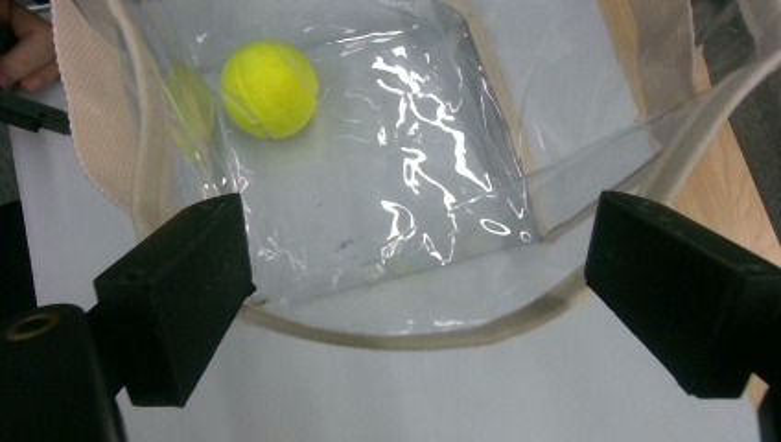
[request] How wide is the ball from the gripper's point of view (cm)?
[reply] 6.8
